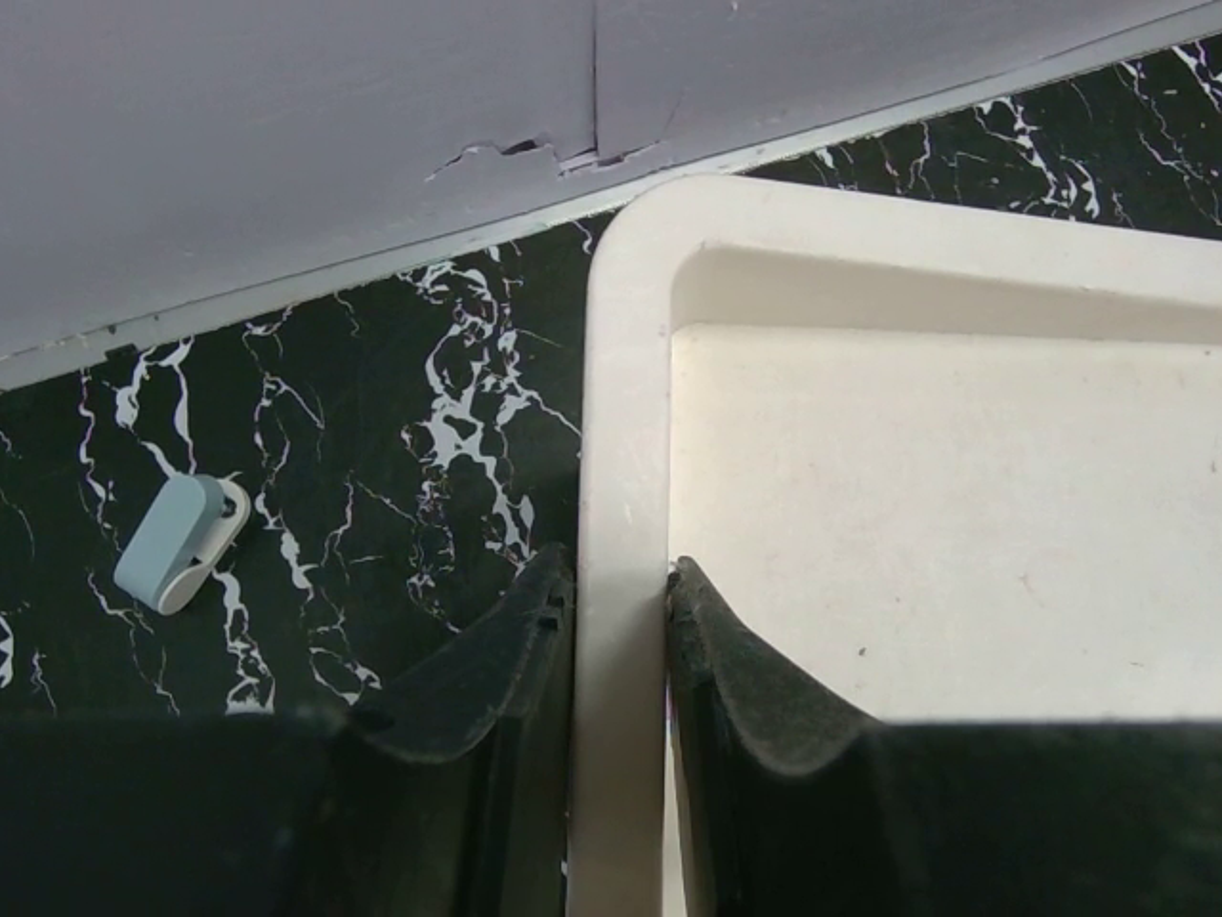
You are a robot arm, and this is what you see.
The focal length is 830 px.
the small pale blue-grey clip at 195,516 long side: 6.4 centimetres
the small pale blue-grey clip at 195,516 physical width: 3.8 centimetres
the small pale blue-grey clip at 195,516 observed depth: 36.4 centimetres
